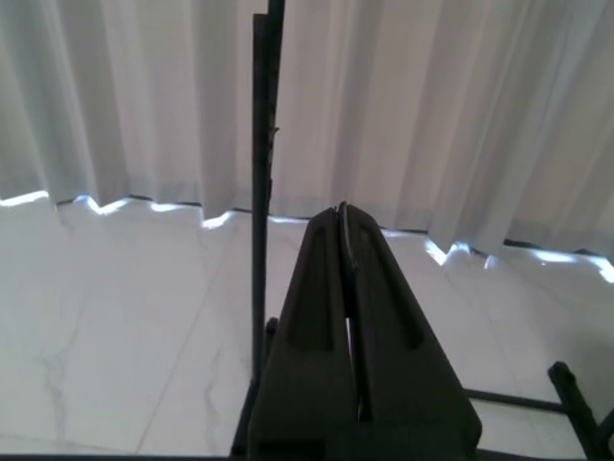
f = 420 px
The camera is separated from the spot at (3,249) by 121 centimeters.
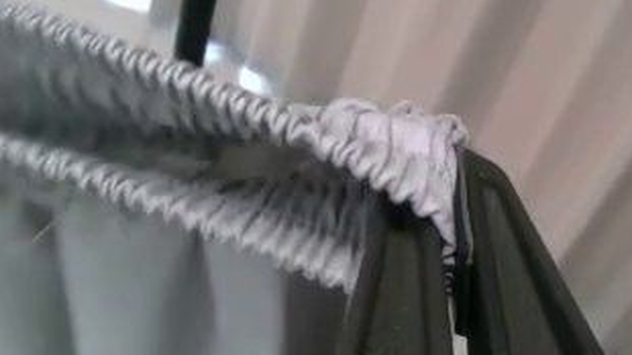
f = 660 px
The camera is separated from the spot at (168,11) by 199 centimeters.
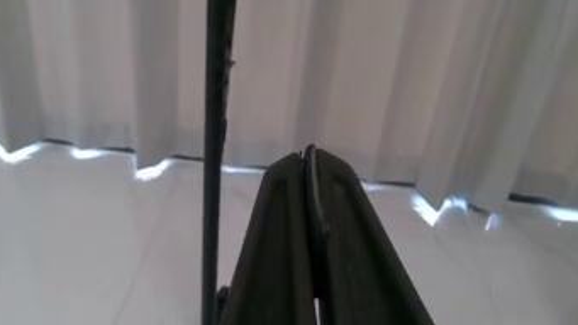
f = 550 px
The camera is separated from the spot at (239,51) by 142 centimeters.
